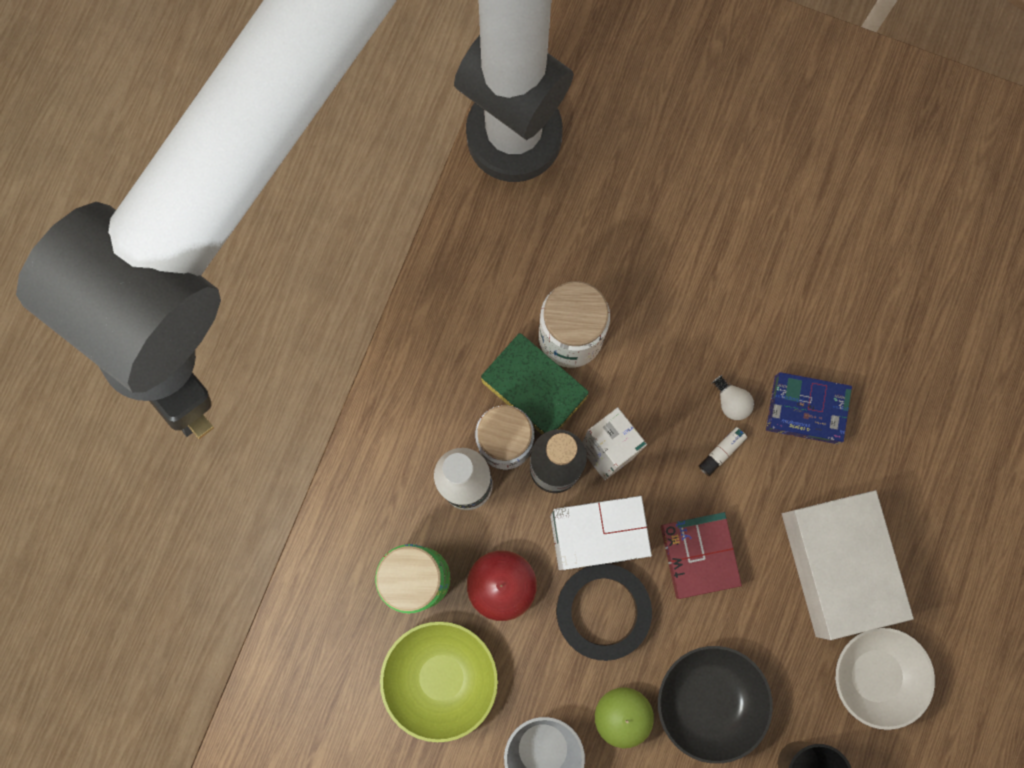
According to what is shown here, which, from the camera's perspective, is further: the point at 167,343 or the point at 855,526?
the point at 855,526

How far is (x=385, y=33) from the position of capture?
2.274m

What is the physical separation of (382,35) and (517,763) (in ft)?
4.739

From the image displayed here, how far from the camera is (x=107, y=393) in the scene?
2170 mm

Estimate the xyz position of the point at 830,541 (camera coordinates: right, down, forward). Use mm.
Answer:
(357, 176, 1349)

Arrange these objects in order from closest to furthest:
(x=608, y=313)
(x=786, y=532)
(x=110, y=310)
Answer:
(x=110, y=310), (x=608, y=313), (x=786, y=532)

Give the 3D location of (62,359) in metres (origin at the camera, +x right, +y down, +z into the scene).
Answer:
(-0.814, -0.044, 2.180)

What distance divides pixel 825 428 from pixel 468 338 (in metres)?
0.436

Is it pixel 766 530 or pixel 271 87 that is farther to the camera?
pixel 766 530

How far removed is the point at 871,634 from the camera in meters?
1.375

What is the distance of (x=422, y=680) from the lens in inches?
54.75

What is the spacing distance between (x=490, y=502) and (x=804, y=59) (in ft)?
2.227

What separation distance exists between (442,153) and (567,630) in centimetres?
113.1

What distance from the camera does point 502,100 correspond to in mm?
1290

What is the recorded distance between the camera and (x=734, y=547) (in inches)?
55.76

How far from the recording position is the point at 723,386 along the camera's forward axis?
142.2 cm

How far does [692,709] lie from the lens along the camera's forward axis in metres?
1.384
